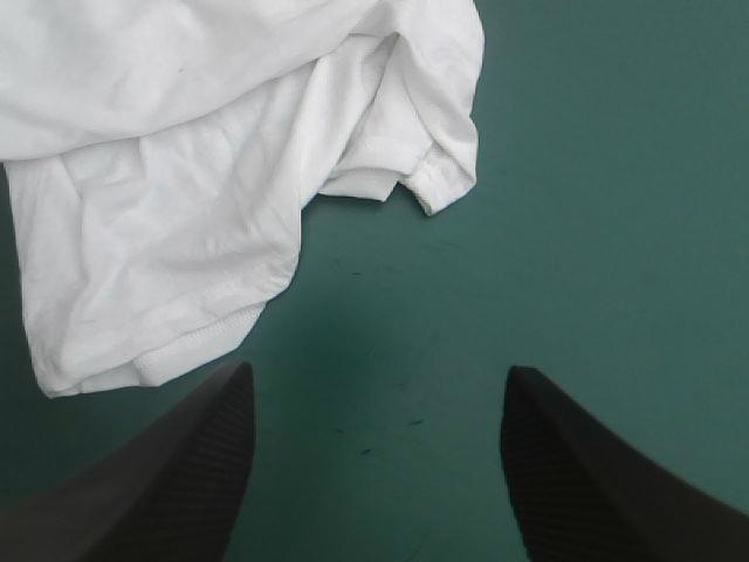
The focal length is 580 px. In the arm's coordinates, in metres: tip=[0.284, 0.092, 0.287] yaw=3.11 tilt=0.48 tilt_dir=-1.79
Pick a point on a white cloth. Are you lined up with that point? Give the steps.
White cloth: pixel (172, 129)
Where the gripper would land: (338, 350)
Offset right in the image ≈ -0.095 m
Offset up in the image ≈ 0.120 m
Image right, in the arm's axes = (cos(yaw), sin(yaw)) = (cos(3.11), sin(3.11)) = (-1.000, 0.032)
Image up, in the arm's axes = (-sin(yaw), cos(yaw)) = (-0.032, -1.000)
Move = offset right · image right + offset up · image up = -0.095 · (-1.000, 0.032) + 0.120 · (-0.032, -1.000) = (0.091, -0.123) m
Target = tip + move = (0.284, 0.092) + (0.091, -0.123) = (0.375, -0.031) m
Distance to move = √(0.091² + (-0.123)²) = 0.153 m
Lined up (within 0.02 m)? 0.153 ≥ 0.02, so no
